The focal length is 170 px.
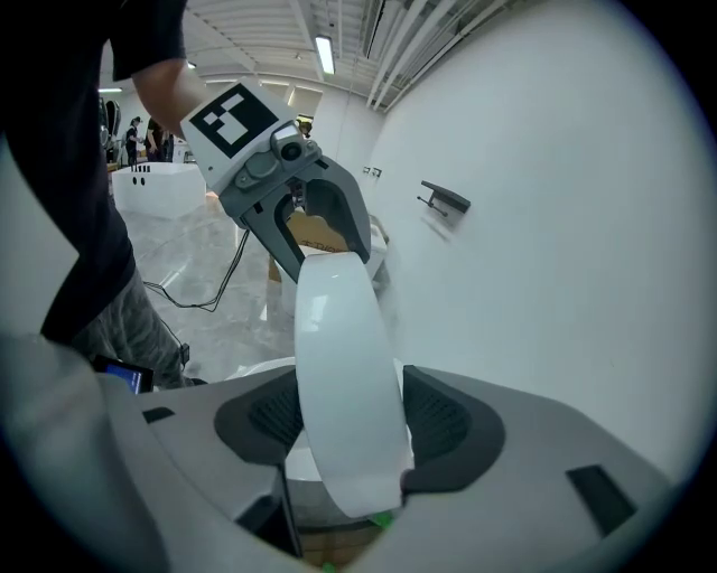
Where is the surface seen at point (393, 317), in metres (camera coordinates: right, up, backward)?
(0.208, -0.192, -0.890)

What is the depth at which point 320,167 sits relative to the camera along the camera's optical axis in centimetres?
14.1

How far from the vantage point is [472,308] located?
45.7cm

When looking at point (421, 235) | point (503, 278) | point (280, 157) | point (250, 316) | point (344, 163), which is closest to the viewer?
point (280, 157)

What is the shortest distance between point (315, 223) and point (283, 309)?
0.68 meters

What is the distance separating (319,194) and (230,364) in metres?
1.07

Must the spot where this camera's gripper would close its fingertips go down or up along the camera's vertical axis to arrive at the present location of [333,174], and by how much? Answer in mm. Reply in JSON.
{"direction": "up", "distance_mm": 156}

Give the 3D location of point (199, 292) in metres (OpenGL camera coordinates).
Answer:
(-1.167, -0.082, -1.006)

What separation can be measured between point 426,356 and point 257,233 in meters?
0.66

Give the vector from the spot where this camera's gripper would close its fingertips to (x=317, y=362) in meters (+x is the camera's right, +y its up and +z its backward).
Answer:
(-0.010, 0.016, 0.035)

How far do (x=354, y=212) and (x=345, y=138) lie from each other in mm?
4793

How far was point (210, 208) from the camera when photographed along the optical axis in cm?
193.9

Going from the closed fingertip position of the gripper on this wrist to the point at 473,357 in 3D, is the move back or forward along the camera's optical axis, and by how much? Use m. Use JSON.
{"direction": "forward", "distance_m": 0.295}

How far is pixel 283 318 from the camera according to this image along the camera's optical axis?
1164 mm

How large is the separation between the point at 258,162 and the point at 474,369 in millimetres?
606

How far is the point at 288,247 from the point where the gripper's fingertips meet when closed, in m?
0.10

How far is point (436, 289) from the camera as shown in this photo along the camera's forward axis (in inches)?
24.96

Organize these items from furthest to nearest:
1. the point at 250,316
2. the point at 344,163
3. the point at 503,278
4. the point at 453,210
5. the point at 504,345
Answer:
the point at 344,163 > the point at 250,316 > the point at 453,210 > the point at 503,278 > the point at 504,345

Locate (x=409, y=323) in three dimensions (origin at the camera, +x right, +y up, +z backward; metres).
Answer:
(0.248, -0.194, -0.741)

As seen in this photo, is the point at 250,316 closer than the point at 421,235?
No

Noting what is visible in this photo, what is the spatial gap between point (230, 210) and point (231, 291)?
134.1cm

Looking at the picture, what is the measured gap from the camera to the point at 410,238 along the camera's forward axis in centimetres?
92.2

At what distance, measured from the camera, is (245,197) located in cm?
12.0

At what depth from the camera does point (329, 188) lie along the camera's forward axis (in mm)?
151

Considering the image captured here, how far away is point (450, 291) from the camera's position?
1.831ft

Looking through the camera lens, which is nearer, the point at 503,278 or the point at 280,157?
the point at 280,157

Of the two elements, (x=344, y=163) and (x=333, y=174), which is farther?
(x=344, y=163)
